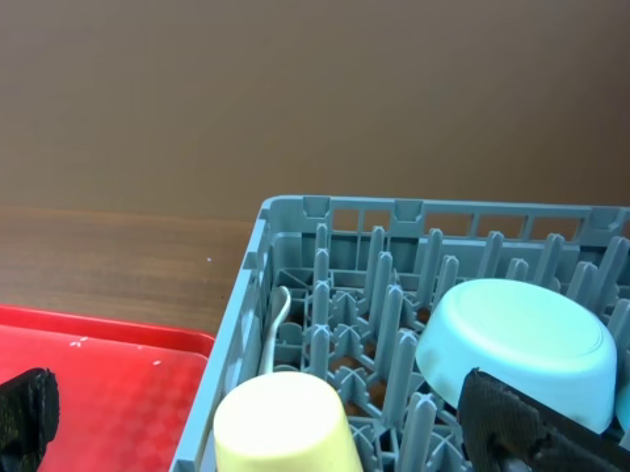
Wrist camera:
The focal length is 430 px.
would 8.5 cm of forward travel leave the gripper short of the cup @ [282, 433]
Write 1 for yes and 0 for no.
0
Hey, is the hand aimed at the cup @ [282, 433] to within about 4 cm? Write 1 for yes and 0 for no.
0
